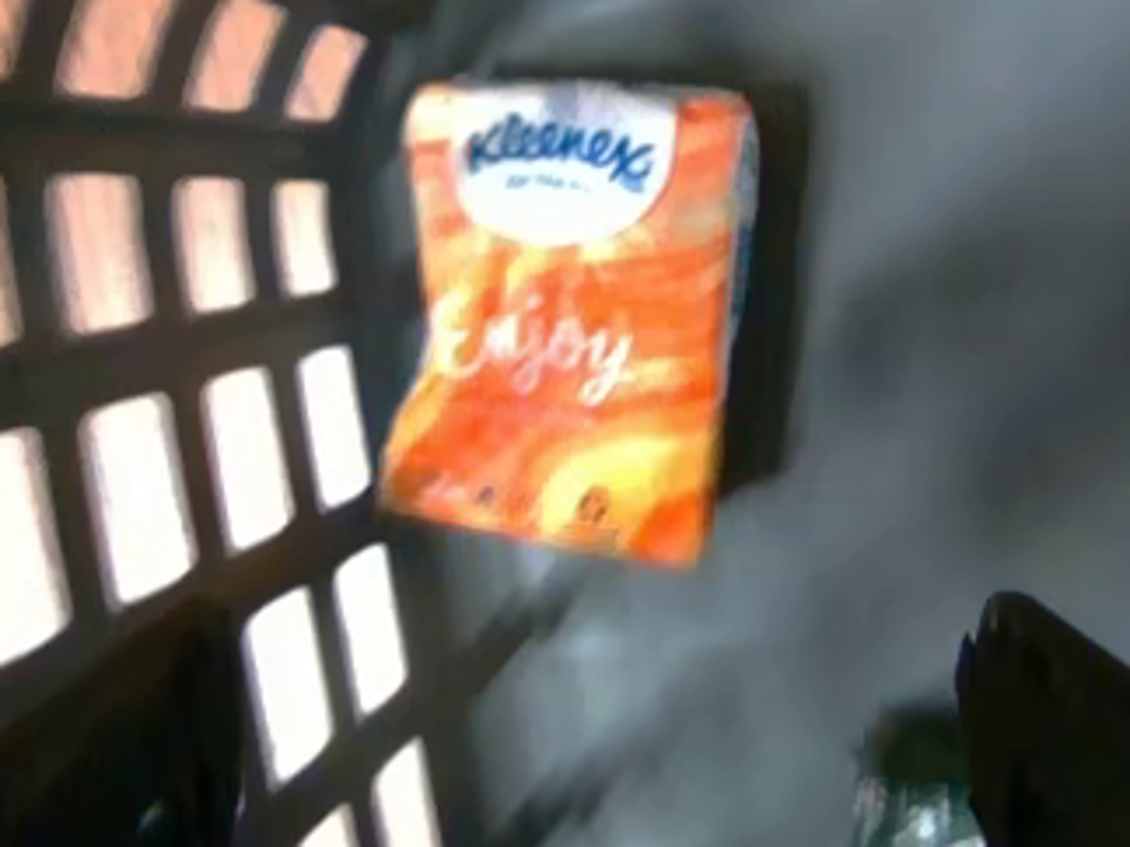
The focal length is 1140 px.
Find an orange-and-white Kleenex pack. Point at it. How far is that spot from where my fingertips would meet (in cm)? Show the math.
Where the fingertips would meet: pixel (580, 663), depth ≈ 9.5 cm
Orange-and-white Kleenex pack: pixel (578, 176), depth ≈ 17.0 cm
Forward = object depth - fingertip depth = 17.0 - 9.5 = 7.5 cm
Right of the fingertips ≈ -0.1 cm
Down from the fingertips ≈ -4.6 cm
Distance = sqrt(forward^2 + right^2 + down^2) = sqrt(7.5^2 + (-0.1)^2 + (-4.6)^2) = 8.8 cm
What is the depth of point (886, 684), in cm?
19.5
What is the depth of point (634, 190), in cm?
17.0
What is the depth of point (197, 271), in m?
0.163
